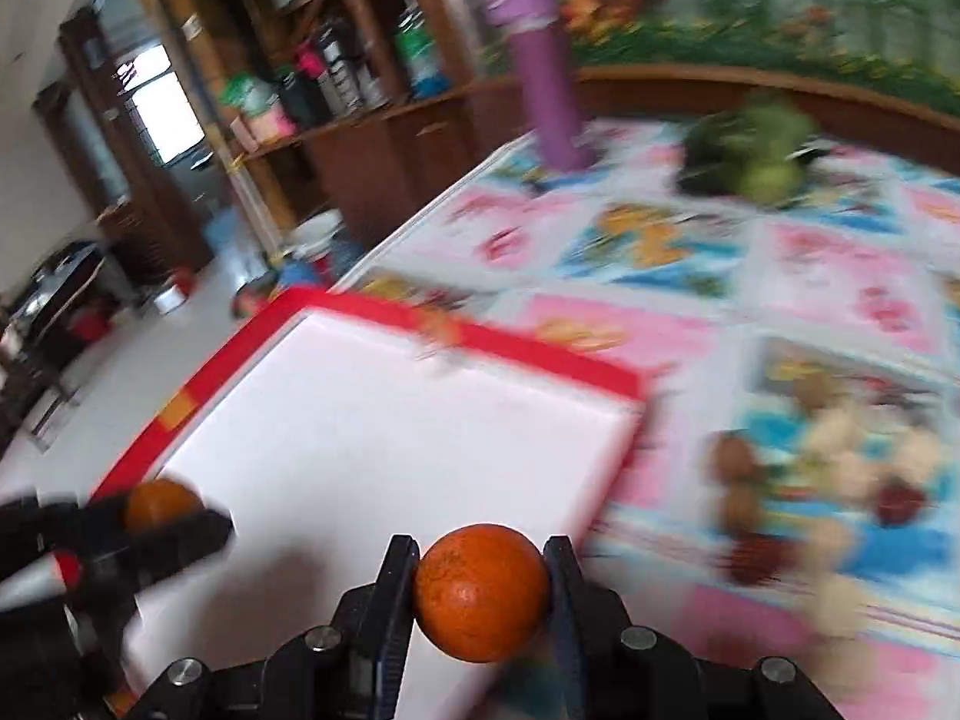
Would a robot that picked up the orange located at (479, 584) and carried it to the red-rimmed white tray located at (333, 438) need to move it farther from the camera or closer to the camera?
Farther.
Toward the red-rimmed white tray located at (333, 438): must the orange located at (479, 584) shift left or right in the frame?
Left.
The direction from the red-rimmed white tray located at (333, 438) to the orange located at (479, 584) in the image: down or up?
Down.
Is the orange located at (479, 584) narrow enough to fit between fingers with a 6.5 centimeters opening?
Yes.
